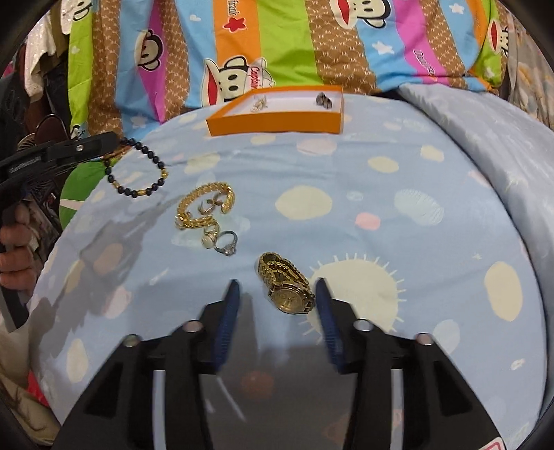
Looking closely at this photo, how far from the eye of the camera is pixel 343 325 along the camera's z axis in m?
0.08

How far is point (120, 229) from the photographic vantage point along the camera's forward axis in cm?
20.9

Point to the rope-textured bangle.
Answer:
[204, 204]

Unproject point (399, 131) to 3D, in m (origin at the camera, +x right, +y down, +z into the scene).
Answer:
(0.179, -0.152, 0.256)

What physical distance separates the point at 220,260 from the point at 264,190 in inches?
3.20

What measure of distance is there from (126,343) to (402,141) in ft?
1.09

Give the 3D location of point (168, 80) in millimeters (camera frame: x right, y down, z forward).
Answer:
(-380, -523, 524)

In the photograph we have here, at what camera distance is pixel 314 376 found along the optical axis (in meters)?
0.10

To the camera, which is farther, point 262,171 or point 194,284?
point 262,171

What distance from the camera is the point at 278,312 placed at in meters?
0.12

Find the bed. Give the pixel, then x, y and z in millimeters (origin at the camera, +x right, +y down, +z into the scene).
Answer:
[381, 215], at (84, -14, 160)

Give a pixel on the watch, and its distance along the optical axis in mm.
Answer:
(286, 282), 126 mm

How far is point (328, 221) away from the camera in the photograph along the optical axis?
165 mm

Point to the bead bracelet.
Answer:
(139, 170)

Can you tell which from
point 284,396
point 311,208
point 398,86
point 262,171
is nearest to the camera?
point 284,396

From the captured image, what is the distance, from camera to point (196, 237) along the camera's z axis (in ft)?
0.58

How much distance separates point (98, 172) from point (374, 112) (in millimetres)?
735

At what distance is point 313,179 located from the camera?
0.658ft

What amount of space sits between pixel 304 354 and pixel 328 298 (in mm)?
40

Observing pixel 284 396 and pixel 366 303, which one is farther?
pixel 366 303

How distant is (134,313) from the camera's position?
0.14 meters
